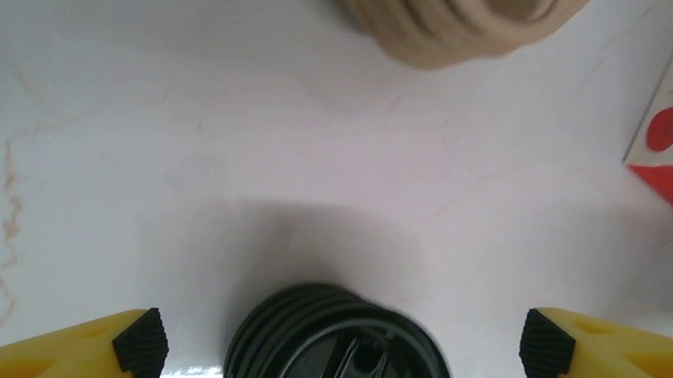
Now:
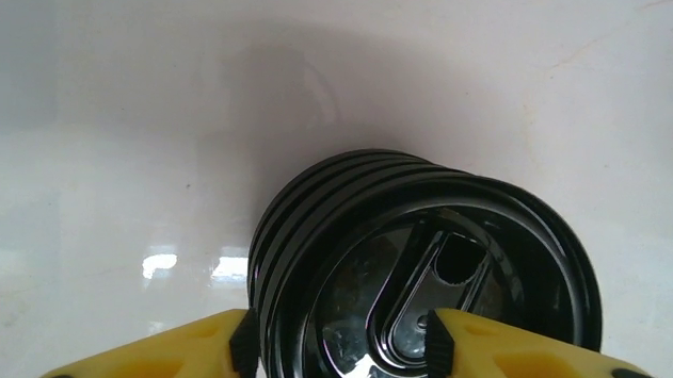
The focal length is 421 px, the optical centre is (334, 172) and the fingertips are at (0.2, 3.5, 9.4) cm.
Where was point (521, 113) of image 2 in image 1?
[412, 249]
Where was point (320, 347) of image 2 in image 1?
out of view
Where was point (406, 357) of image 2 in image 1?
out of view
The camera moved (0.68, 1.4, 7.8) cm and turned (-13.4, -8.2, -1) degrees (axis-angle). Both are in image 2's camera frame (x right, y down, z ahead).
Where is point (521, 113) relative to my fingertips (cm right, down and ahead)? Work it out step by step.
Match in image 1: (412, 249)
Lens distortion: small
With the camera's turn undone = (412, 249) rotated by (13.4, 8.2, 1) degrees = (474, 152)
Disparity in x = 474 − 521 = -47 px
Pixels from centre = 474 − 334 = 140 px
Depth = (focal length × move right − pixels from centre × move ahead) / disparity = (421 × 0.68 − 140 × 7.8) / (-47) = (286.28 − 1092) / (-47) = -805.72 / (-47) = 17.1 cm
Right of the camera = (x − centre x) × depth / focal length = (521 − 334) × 17.1 / 421 = 7.6 cm
Down from the camera = (y − centre y) × depth / focal length = (113 − 172) × 17.1 / 421 = -2.4 cm
From the fingertips = (right, down, depth) − fingertips = (7.6, -2.4, 17.1) − (0.2, 3.5, 9.4) = (7.4, -5.9, 7.7) cm
Between the fingers? no
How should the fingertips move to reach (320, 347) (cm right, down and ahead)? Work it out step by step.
Match in image 1: out of view, so can't triangulate
Estimated depth ≈ 11.1 cm
Right of the camera = (x − centre x) × depth / focal length = (320 − 334) × 11.1 / 421 = -0.4 cm
Down from the camera = (y − centre y) × depth / focal length = (347 − 172) × 11.1 / 421 = 4.6 cm
From the fingertips = (right, down, depth) − fingertips = (-0.4, 4.6, 11.1) − (0.2, 3.5, 9.4) = (-0.6, 1.1, 1.7) cm
Between the fingers? maybe
